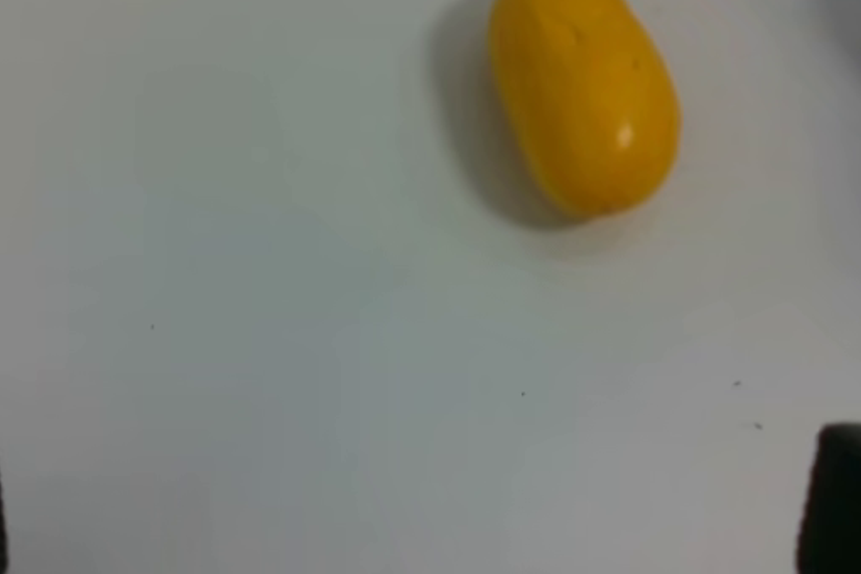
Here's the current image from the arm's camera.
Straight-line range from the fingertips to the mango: twenty-six centimetres.
